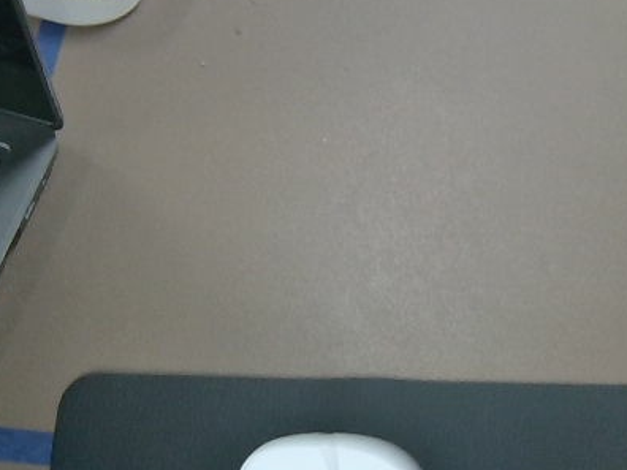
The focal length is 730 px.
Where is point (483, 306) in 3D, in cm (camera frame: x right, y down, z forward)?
(6.3, 2.6, 26.8)

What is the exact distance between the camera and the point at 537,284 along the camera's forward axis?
0.28 meters

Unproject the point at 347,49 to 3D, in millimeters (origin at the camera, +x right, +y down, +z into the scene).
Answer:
(15, -80, 325)

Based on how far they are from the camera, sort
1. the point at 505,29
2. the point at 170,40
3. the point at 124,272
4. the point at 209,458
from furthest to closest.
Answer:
the point at 505,29, the point at 170,40, the point at 124,272, the point at 209,458

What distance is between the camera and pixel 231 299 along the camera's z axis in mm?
251

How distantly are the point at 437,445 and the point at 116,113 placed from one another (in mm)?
170

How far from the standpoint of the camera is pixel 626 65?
35.4 cm

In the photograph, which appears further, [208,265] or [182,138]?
[182,138]

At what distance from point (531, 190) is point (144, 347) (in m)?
0.17

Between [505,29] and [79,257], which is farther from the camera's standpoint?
[505,29]

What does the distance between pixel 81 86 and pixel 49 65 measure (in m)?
0.02

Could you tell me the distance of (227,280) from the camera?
0.26 meters

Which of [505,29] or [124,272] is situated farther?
[505,29]

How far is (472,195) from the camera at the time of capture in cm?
29.5

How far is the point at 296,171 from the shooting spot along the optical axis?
0.28 metres

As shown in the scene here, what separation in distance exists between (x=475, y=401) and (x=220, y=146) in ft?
0.44

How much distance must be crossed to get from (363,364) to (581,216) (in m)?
0.12

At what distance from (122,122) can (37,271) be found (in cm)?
7.0

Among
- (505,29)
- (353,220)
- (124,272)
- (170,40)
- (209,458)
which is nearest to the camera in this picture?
(209,458)

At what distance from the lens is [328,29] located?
330 mm

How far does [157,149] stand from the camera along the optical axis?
0.28 meters

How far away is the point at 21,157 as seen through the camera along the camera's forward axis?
25.8cm

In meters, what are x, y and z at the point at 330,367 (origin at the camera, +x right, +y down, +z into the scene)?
(0.006, 0.045, 0.244)
